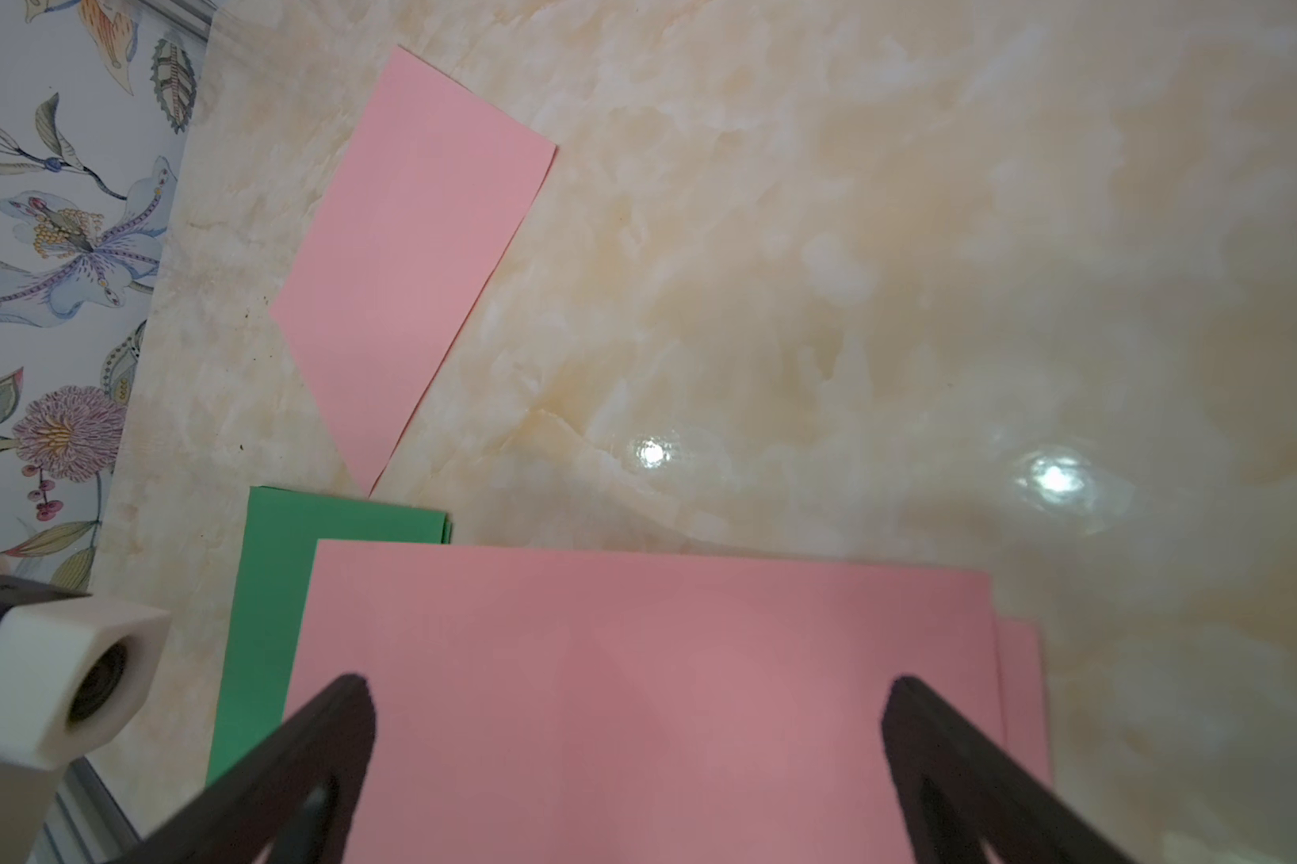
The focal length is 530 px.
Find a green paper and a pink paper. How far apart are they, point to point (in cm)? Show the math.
Green paper: pixel (288, 521), depth ≈ 30.6 cm
Pink paper: pixel (431, 194), depth ≈ 28.6 cm
Offset in the image plane ≈ 19.0 cm
Depth offset = 30.6 - 28.6 = 2.0 cm
Total distance = sqrt(offset in the image plane^2 + depth offset^2) = sqrt(19.0^2 + 2.0^2) = 19.1 cm
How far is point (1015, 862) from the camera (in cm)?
6.5
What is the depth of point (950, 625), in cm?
12.6
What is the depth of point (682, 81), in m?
0.203
